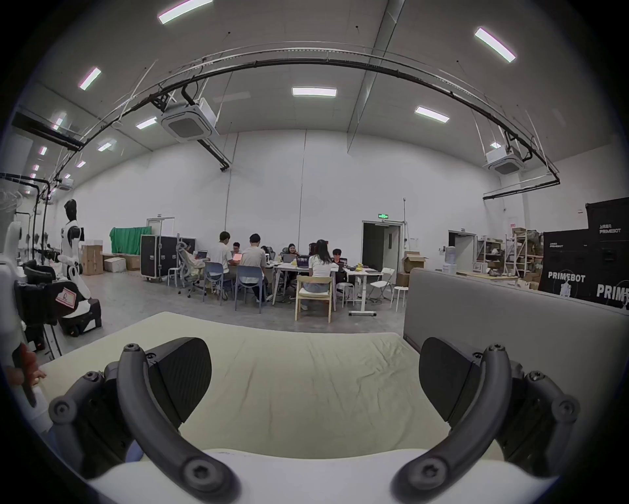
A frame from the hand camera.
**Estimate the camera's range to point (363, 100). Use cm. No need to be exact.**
348

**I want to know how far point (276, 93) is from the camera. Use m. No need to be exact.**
3.99

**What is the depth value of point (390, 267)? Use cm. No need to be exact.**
664

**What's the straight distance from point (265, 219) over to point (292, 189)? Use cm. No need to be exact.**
133

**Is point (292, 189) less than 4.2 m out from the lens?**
No.

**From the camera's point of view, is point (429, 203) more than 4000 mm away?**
Yes.

